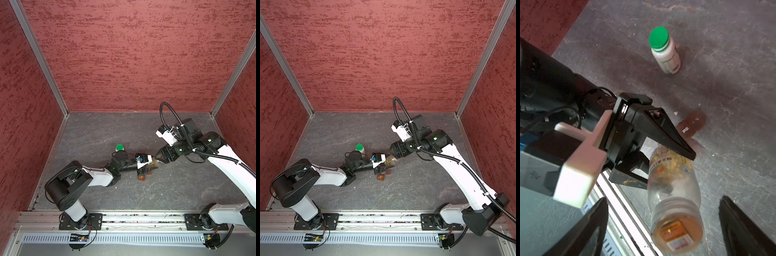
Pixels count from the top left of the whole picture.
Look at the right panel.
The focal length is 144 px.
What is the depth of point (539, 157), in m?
0.088
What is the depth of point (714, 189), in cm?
31.0
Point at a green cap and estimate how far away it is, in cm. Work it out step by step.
Pixel: (658, 37)
Opposite edges: (649, 42), (668, 32)
Apparent span = √((668 − 649)² + (42 − 32)²) = 21 px
Physical span ≈ 4.0 cm
Distance from the camera = focal length × physical span ÷ apparent span = 144 × 4.0 ÷ 21 = 27.4 cm
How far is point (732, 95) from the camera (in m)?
0.322
